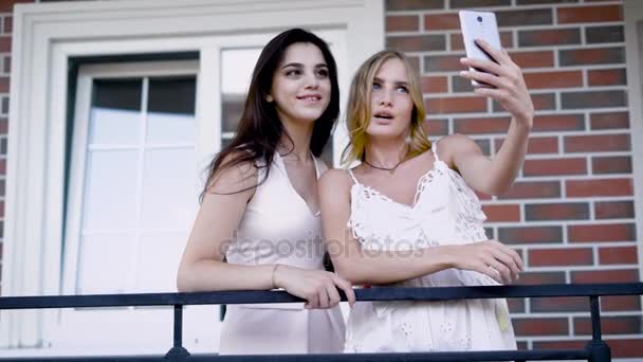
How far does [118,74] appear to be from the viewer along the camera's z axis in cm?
340

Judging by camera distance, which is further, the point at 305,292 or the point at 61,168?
the point at 61,168

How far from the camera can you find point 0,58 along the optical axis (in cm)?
329

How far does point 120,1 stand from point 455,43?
4.48 feet

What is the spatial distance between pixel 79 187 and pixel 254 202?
1659 millimetres

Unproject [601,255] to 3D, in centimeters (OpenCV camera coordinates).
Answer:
(104, 28, 296)

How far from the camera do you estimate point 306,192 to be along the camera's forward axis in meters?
2.07

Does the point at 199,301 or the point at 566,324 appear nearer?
the point at 199,301

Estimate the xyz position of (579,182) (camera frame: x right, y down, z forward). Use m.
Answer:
(0.98, 0.01, 3.01)

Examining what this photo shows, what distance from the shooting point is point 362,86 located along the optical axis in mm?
1923

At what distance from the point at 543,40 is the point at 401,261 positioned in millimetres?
1793

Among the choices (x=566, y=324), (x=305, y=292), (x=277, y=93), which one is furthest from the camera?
(x=566, y=324)

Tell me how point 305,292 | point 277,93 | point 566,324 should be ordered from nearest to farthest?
1. point 305,292
2. point 277,93
3. point 566,324

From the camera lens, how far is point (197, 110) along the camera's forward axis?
336cm

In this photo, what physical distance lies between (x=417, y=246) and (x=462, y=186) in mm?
223

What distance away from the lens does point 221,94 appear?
3223 millimetres

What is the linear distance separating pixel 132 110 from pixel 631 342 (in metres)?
2.21

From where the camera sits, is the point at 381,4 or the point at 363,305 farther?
the point at 381,4

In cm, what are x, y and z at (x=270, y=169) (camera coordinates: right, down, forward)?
(-13, -3, 199)

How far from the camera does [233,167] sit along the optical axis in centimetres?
189

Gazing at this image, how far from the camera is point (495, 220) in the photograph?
9.81 ft

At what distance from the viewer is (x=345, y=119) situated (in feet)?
6.81

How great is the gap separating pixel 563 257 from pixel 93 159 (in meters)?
1.98
